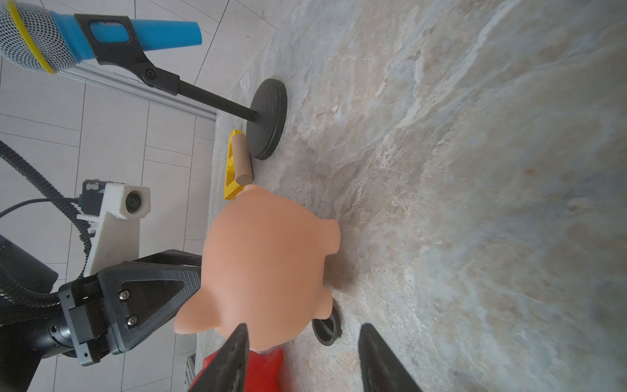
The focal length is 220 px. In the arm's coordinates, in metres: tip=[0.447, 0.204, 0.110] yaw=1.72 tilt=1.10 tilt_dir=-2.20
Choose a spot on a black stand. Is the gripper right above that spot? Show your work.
Black stand: at (268, 119)
Going straight down, the gripper lands at: (417, 307)
Error right in the picture ≈ -0.185 m
Error up in the picture ≈ 0.217 m
Picture right, in the arm's axes = (cos(yaw), sin(yaw)) = (cos(1.72), sin(1.72)) = (-0.149, 0.989)
Picture up, in the arm's axes = (-sin(yaw), cos(yaw)) = (-0.989, -0.149)
Move = error right × picture right + error up × picture up = -0.185 × (-0.149, 0.989) + 0.217 × (-0.989, -0.149) = (-0.187, -0.215) m
Goal = tip + move = (0.447, 0.204) + (-0.187, -0.215) = (0.260, -0.011) m
Length of the move = √((-0.187)² + (-0.215)²) = 0.285 m
Lined up (within 0.02 m)? 0.285 ≥ 0.02, so no
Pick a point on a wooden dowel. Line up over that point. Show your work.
Wooden dowel: at (243, 160)
Going straight down, the gripper lands at: (417, 307)
Error right in the picture ≈ -0.277 m
Error up in the picture ≈ 0.188 m
Picture right, in the arm's axes = (cos(yaw), sin(yaw)) = (cos(1.72), sin(1.72)) = (-0.149, 0.989)
Picture up, in the arm's axes = (-sin(yaw), cos(yaw)) = (-0.989, -0.149)
Move = error right × picture right + error up × picture up = -0.277 × (-0.149, 0.989) + 0.188 × (-0.989, -0.149) = (-0.145, -0.302) m
Goal = tip + move = (0.447, 0.204) + (-0.145, -0.302) = (0.302, -0.098) m
Length of the move = √((-0.145)² + (-0.302)²) = 0.335 m
Lined up before the move (within 0.02 m)? 0.335 ≥ 0.02, so no
